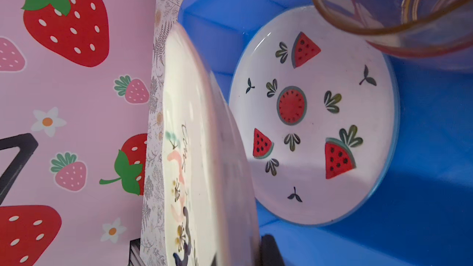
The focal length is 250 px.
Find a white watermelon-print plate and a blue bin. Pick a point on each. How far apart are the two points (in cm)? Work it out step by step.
White watermelon-print plate: pixel (315, 111), depth ≈ 24.5 cm
Blue bin: pixel (472, 247), depth ≈ 16.1 cm
Offset in the image plane ≈ 11.5 cm
Depth offset = 24.5 − 16.1 = 8.4 cm
Distance = √(offset in the image plane² + depth offset²) = √(11.5² + 8.4²) = 14.2 cm
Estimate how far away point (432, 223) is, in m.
0.178
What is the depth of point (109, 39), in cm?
64.0
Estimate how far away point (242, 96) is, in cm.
32.4
